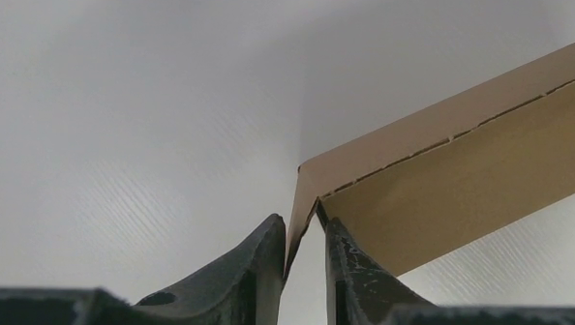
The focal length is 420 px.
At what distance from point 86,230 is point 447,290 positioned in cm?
31.2

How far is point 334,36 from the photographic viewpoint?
36.1 centimetres

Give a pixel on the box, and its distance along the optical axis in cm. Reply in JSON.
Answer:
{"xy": [532, 142], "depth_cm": 17.1}

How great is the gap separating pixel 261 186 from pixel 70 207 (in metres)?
0.162

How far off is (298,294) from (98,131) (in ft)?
0.717

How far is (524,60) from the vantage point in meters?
0.353

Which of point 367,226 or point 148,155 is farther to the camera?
point 148,155

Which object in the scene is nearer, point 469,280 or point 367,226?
point 367,226

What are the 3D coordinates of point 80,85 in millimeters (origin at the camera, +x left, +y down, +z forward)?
(173, -65, 368)

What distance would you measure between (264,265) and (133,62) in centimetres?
31.6

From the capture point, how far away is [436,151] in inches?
6.60

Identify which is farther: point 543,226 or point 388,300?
point 543,226

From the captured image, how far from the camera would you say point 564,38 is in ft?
1.156

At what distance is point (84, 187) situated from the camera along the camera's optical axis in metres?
0.364

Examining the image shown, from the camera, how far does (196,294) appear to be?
7.9cm

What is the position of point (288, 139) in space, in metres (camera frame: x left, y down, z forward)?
(-0.002, -0.019, 0.359)

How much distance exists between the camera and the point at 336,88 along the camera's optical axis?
0.359 m

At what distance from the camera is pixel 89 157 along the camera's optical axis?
14.37 inches
